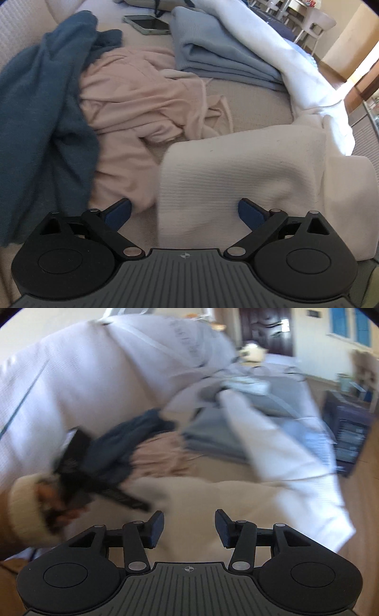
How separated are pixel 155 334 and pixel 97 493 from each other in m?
0.818

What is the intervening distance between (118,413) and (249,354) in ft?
4.377

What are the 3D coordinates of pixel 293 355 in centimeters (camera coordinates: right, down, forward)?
(185.5, -211.3, 229.6)

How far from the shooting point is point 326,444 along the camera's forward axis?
0.291 metres

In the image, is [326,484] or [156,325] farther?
[156,325]

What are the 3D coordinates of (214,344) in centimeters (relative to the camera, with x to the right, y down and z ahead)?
(17.4, -93.8, 106.2)

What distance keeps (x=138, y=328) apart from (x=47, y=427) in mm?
599

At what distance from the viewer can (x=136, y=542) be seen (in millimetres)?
72

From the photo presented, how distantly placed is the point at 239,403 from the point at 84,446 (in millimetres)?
339

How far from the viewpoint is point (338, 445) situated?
65.5 centimetres

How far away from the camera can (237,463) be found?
36.9cm

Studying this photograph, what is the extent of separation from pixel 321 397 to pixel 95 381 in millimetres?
2377

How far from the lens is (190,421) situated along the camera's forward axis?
1.824ft

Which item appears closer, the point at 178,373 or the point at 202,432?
the point at 202,432

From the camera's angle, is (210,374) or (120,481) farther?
(210,374)

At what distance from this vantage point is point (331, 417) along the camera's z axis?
2.117 ft

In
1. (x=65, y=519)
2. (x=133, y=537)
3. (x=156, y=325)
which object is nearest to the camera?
(x=133, y=537)

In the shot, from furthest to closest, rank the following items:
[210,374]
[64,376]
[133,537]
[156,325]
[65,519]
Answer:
[210,374], [156,325], [64,376], [65,519], [133,537]

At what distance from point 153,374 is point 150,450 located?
0.406 metres

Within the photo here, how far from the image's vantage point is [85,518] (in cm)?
34.5

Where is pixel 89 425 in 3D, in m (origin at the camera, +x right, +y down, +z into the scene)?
(-0.281, -0.128, 0.425)

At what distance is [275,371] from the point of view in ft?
3.403

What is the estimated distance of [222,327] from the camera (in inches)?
46.02
